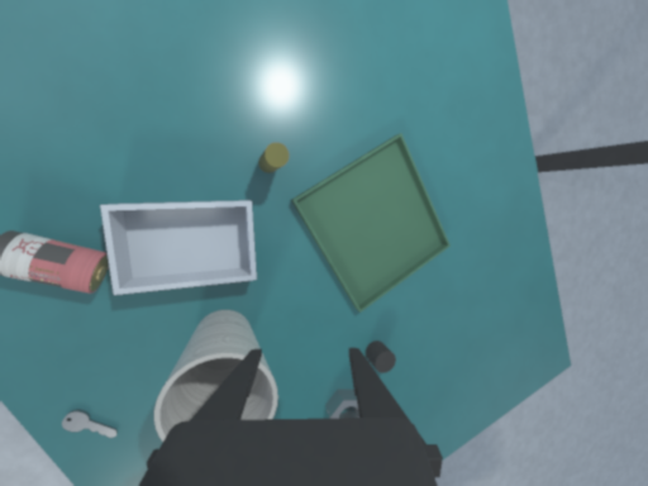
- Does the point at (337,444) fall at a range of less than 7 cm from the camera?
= nope
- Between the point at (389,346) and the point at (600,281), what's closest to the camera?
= point at (389,346)
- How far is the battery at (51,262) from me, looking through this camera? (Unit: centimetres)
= 20.6
